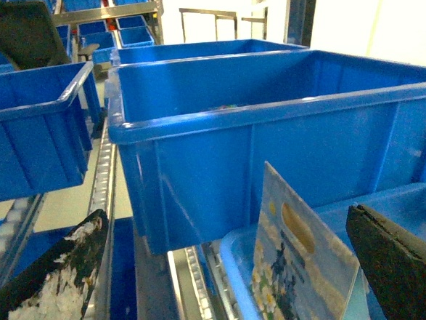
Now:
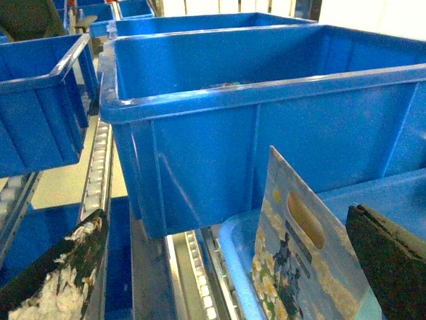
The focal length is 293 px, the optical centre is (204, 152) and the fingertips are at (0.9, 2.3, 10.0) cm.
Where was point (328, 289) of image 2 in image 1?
[320, 291]
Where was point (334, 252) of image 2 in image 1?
[324, 254]
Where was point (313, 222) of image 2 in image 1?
[304, 229]
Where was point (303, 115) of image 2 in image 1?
[296, 134]
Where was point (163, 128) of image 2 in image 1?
[166, 148]
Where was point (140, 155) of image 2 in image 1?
[144, 173]
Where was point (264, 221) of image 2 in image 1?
[262, 233]
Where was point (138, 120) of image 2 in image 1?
[143, 141]
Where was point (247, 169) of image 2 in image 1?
[245, 186]
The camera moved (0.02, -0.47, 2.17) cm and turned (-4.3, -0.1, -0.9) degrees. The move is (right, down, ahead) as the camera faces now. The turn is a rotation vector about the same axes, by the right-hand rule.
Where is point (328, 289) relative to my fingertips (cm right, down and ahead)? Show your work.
In image 1: (320, 291)
Lens distortion: small
With the camera's turn undone = (320, 291) rotated by (4.3, 0.1, 0.9) degrees = (315, 267)
Parallax in y = 267 − 289 = -22 px
Pixels from centre = 267 − 152 = 115 px
Depth = (focal length × move down − pixels from centre × move ahead) ÷ parallax = (293 × (-0.47) − 115 × 2.17) ÷ (-22) = (-137.71 − 249.55) ÷ (-22) = -387.26 ÷ (-22) = 17.6 cm
Right of the camera = (x − centre x) × depth ÷ focal length = (328 − 204) × 17.6 ÷ 293 = 7.4 cm
Down from the camera = (y − centre y) × depth ÷ focal length = (289 − 152) × 17.6 ÷ 293 = 8.2 cm
Offset = (right, down, depth) − fingertips = (7.4, 8.2, 17.6) − (0.9, 2.3, 10.0) = (6.5, 5.9, 7.6) cm
Would the fingertips close on that exact spot? no
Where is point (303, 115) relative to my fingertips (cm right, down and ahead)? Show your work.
In image 1: (296, 134)
Lens distortion: small
With the camera's turn undone = (296, 134) rotated by (4.3, 0.1, 0.9) degrees = (298, 113)
Parallax in x = 298 − 303 = -5 px, too small to triangulate
Estimated depth ≈ 30.2 cm
Right of the camera = (x − centre x) × depth ÷ focal length = (303 − 204) × 30.2 ÷ 293 = 10.2 cm
Down from the camera = (y − centre y) × depth ÷ focal length = (115 − 152) × 30.2 ÷ 293 = -3.8 cm
Offset = (right, down, depth) − fingertips = (10.2, -3.8, 30.2) − (0.9, 2.3, 10.0) = (9.3, -6.1, 20.2) cm
Would the fingertips close on that exact spot? no
